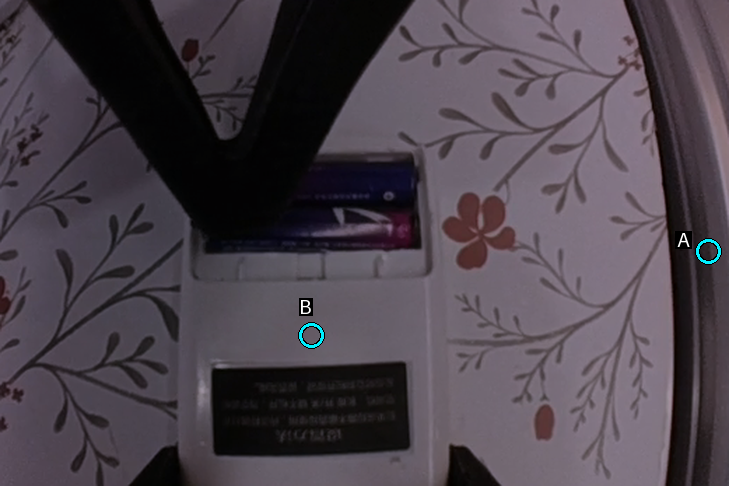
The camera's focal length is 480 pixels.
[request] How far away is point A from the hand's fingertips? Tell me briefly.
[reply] Roughly 5.1 in.
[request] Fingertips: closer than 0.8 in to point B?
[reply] No
